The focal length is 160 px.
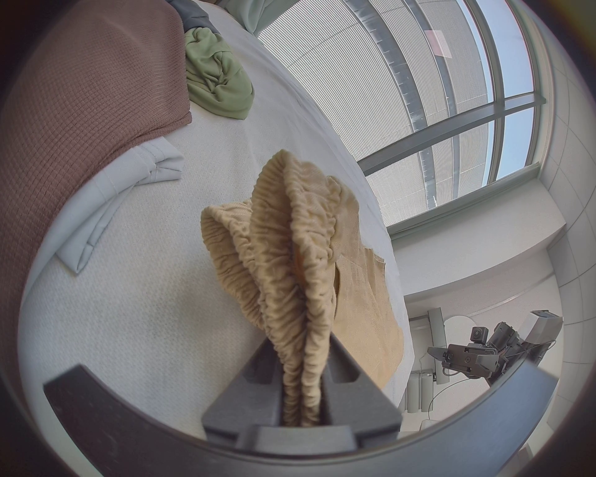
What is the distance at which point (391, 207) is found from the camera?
1.698 meters

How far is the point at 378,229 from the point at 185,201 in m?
0.776

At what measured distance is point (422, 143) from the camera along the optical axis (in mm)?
996

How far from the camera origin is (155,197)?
0.223 ft

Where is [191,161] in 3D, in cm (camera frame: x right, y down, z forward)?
(-7.3, -5.3, 9.1)

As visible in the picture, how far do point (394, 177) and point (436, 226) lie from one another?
0.930 m

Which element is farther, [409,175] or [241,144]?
[409,175]

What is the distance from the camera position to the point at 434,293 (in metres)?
1.677

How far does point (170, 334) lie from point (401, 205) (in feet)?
6.806

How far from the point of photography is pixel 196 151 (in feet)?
0.318

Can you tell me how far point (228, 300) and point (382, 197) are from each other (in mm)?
1840

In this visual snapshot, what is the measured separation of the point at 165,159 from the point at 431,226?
233.7 centimetres

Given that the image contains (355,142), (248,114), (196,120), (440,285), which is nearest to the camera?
(196,120)

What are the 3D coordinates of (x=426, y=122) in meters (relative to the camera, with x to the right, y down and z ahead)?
(1.097, -0.993, 0.952)

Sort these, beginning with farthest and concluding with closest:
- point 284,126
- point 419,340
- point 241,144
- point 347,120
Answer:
point 419,340
point 347,120
point 284,126
point 241,144

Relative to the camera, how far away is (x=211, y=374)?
0.198ft

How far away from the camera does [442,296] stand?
70.42 inches

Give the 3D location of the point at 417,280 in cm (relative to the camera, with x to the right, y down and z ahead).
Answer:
(142.9, 50.1, 160.7)

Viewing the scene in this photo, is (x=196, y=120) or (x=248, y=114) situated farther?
(x=248, y=114)

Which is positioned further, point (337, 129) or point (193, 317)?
point (337, 129)

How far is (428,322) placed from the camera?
169.1 cm

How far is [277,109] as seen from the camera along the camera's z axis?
0.783ft

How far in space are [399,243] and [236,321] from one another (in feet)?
7.419
